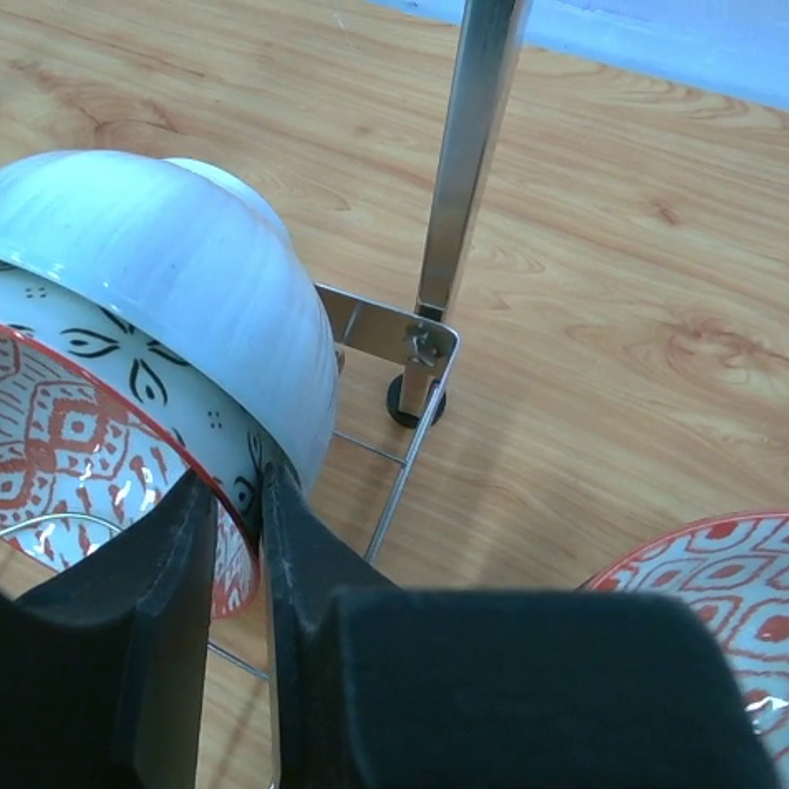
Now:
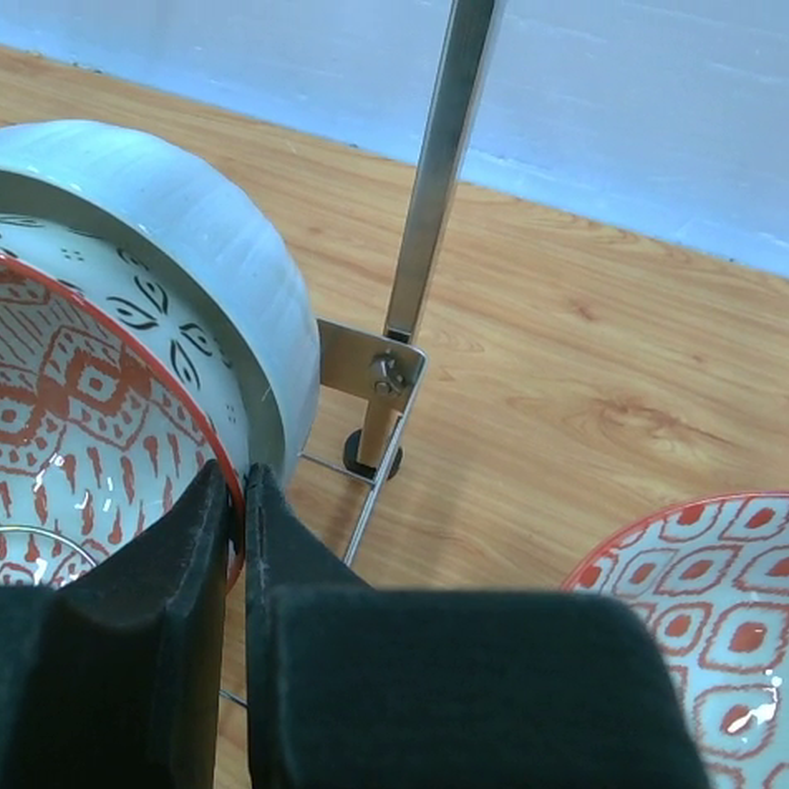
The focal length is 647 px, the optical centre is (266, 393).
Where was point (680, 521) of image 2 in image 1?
[709, 536]
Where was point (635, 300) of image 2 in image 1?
[731, 194]
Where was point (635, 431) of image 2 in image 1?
[707, 361]
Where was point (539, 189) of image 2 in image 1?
[631, 48]
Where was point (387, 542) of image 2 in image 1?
[426, 491]
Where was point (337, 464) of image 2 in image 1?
[380, 409]
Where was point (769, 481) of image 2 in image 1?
out of view
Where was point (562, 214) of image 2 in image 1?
[656, 83]
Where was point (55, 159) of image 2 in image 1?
[36, 237]
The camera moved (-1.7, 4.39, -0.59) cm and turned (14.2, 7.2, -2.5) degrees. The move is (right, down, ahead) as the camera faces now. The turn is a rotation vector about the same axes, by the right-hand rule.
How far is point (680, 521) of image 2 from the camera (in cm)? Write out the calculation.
In image 1: (709, 536)
Lens distortion: small
With the camera's turn undone = (709, 536) rotated by (-14.2, -7.2, 2.5) degrees = (622, 718)
Disparity in y = 718 - 521 = 197 px
Pixels from centre = 718 - 393 = 325 px
Depth = (focal length * move down - pixels from centre * move ahead) / disparity = (647 * 4.39 - 325 * (-0.59)) / 197 = (2840.33 - (-191.75)) / 197 = 3032.08 / 197 = 15.4 cm
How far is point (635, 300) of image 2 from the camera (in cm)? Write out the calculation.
In image 1: (731, 194)
Lens distortion: small
With the camera's turn undone = (731, 194) rotated by (-14.2, -7.2, 2.5) degrees = (607, 385)
Disparity in y = 385 - 300 = 85 px
Pixels from centre = 385 - 393 = -8 px
Depth = (focal length * move down - pixels from centre * move ahead) / disparity = (647 * 4.39 - (-8) * (-0.59)) / 85 = (2840.33 - 4.72) / 85 = 2835.61 / 85 = 33.4 cm
